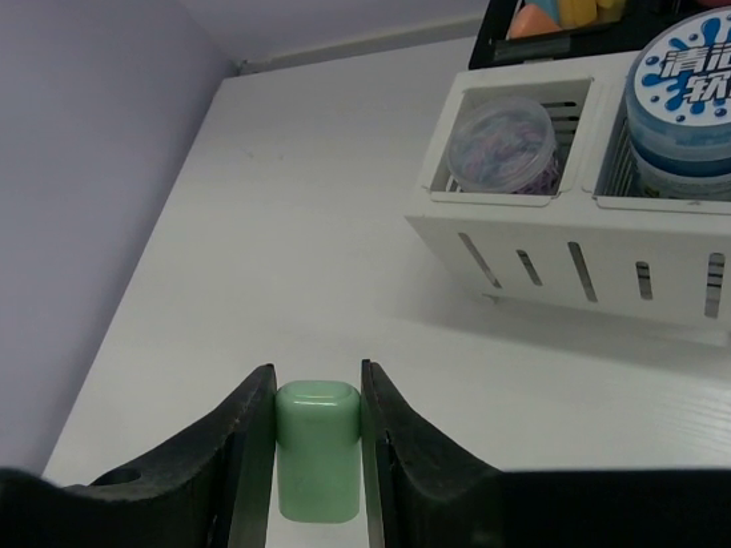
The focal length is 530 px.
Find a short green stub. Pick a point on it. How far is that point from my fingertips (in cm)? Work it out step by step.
Where the fingertips would meet: at (319, 378), depth ≈ 14.9 cm
Short green stub: at (318, 464), depth ≈ 13.7 cm
Forward = object depth - fingertip depth = 13.7 - 14.9 = -1.2 cm
Right of the fingertips ≈ 0.0 cm
Down from the fingertips ≈ 2.1 cm
Distance = √(forward² + right² + down²) = √((-1.2)² + 0.0² + 2.1²) = 2.4 cm
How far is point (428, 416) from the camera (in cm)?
39.2
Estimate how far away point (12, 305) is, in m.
0.592
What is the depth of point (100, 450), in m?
0.576
